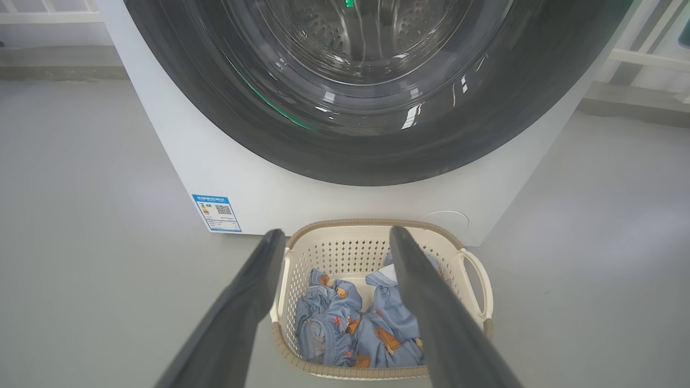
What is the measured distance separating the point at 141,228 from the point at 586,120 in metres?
1.49

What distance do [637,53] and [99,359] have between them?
1881 mm

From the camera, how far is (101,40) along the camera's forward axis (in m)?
1.02

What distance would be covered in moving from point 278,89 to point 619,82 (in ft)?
5.11

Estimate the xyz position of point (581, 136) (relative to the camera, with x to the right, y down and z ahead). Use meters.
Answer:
(0.835, -0.174, 0.913)

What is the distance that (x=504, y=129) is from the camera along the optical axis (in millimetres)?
302

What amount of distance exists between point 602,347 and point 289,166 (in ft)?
1.98

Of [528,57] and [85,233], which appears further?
[85,233]

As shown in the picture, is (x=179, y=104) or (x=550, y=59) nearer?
(x=550, y=59)

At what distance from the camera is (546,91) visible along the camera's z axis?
0.27 metres

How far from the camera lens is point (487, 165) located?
399 millimetres

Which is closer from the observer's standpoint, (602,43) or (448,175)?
(602,43)

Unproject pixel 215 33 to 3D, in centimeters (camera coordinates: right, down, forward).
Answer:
(-13.2, -15.8, 27.3)

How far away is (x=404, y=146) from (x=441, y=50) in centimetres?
11.8

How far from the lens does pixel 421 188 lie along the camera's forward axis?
441mm

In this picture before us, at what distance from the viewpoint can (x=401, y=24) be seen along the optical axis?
309 millimetres

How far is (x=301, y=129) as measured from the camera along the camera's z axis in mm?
336

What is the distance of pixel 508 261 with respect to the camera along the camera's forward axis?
0.55 meters

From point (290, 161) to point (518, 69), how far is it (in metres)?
0.28

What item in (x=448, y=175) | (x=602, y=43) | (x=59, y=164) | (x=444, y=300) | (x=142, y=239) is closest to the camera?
(x=444, y=300)

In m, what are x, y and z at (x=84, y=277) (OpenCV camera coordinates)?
(-0.499, 0.179, 0.495)

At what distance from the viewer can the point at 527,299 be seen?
1.613 feet

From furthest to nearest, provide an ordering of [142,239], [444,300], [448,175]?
1. [142,239]
2. [448,175]
3. [444,300]
